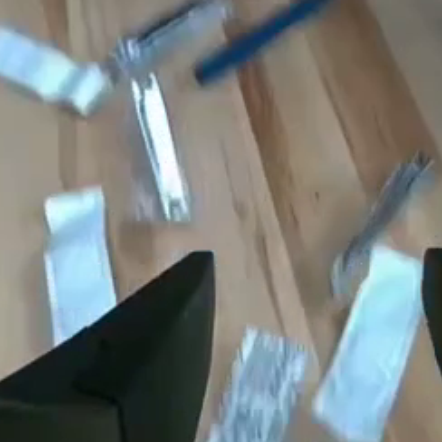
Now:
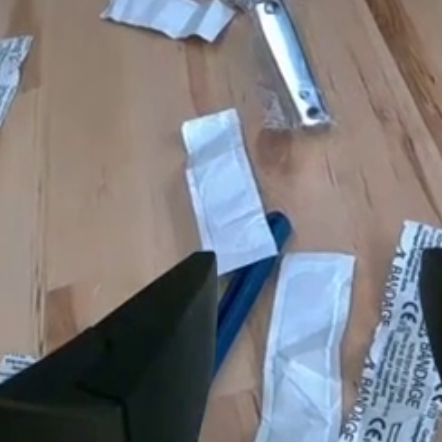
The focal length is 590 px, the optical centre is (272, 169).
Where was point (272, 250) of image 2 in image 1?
hidden
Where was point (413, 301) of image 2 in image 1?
[246, 404]
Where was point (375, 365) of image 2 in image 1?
out of view
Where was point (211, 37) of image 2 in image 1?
[84, 104]
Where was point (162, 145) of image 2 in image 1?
[23, 222]
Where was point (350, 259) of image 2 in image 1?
hidden
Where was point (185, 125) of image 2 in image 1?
[49, 202]
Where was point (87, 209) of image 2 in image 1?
out of view
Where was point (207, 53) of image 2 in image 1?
[79, 122]
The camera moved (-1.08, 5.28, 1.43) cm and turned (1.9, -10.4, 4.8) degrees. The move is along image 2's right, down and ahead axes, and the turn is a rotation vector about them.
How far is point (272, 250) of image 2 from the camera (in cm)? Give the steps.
In image 1: hidden, so can't triangulate
Depth: about 22.2 cm
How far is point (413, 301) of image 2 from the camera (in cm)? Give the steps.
In image 1: (246, 404)
Lens distortion: small
With the camera's turn undone = (246, 404) rotated by (-1.9, 10.4, -4.8) degrees = (375, 427)
Shift in y = 427 - 301 = 126 px
Pixels from centre = 427 - 169 = 258 px
Depth = (focal length * move down - pixels from centre * move ahead) / shift = (590 * 5.28 - 258 * 1.43) / 126 = (3115.2 - 368.94) / 126 = 2746.26 / 126 = 21.8 cm
